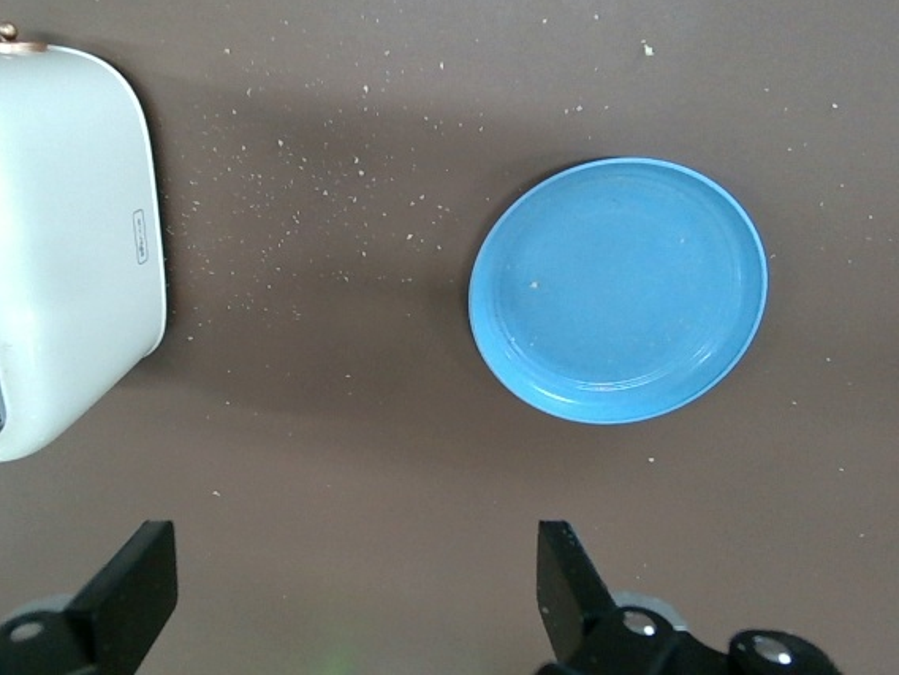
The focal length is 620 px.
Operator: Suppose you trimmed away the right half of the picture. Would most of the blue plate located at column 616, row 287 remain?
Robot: no
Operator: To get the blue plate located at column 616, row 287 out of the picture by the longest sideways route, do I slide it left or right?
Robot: left
